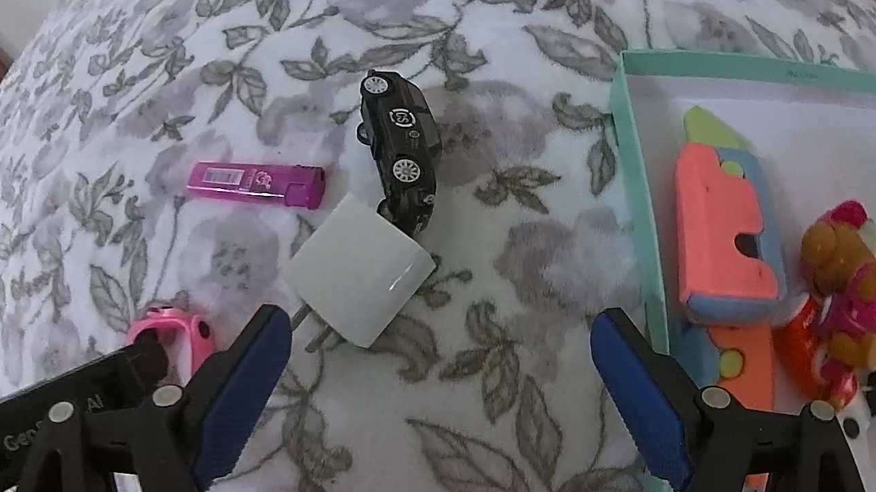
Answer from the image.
If y increases upward from the bottom of the image, is the y of the white charger block seen at (x=356, y=270) minus the y of the magenta bar positive or negative?
Answer:
negative
Suppose a robot drags the magenta bar a little to the left. Relative to the image, is that toward the centre or away from the centre?
Answer:
away from the centre
